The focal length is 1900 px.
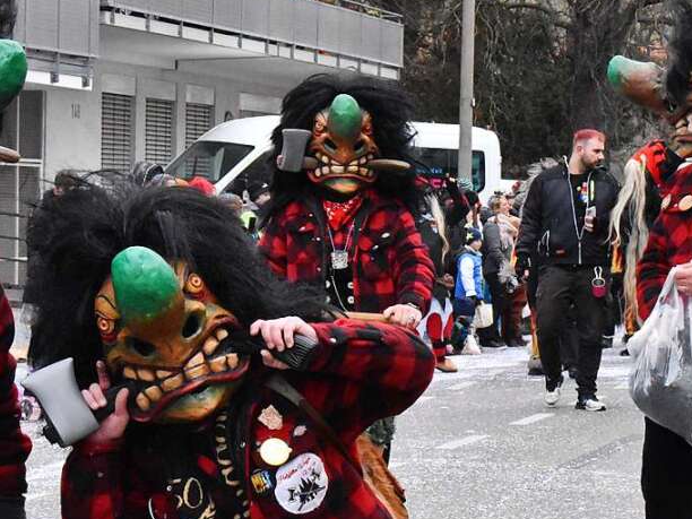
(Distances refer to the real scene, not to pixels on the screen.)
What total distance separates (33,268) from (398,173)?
3.56 m

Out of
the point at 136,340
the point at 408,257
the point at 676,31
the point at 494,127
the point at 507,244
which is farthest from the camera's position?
the point at 494,127

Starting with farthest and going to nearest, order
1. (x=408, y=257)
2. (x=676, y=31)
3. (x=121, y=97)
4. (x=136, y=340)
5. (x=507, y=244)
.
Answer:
(x=121, y=97) > (x=507, y=244) > (x=408, y=257) > (x=676, y=31) > (x=136, y=340)

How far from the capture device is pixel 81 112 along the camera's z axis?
85.8ft

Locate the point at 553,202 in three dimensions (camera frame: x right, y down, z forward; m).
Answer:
(1.43, -0.39, 13.18)

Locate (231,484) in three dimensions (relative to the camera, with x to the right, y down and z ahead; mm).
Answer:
(-223, 438, 3684)

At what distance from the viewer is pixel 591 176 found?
43.6 feet

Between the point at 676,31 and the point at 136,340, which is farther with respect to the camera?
the point at 676,31

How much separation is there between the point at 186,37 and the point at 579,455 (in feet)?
51.8

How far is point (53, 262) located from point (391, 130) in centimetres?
365

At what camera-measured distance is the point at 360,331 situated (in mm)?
3771

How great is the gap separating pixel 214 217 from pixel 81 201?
262 mm

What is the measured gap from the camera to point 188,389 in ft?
11.7

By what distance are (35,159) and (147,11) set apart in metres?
2.51

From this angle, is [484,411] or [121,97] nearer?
[484,411]

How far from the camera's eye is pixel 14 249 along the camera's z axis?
23.9m

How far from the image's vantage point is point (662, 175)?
6497 millimetres

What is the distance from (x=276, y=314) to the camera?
3744mm

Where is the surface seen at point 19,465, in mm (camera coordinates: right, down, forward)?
(-695, 439, 4015)

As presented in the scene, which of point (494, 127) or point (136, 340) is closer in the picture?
point (136, 340)

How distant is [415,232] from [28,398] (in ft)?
10.4

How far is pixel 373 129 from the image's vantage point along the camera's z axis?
23.7 feet

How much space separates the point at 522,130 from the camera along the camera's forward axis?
39842mm
